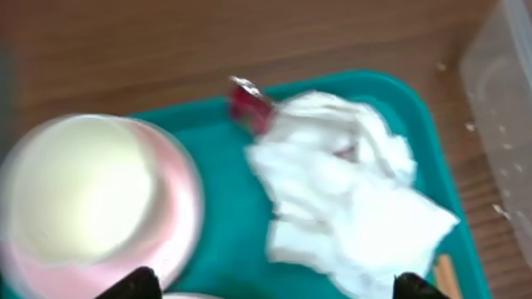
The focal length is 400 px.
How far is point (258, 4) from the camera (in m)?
0.334
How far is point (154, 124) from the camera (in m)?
0.297
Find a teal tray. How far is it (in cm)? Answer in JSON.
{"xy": [228, 195], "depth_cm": 28.6}
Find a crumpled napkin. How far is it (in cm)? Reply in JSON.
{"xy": [345, 202], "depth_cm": 25.0}
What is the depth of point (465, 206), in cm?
28.1
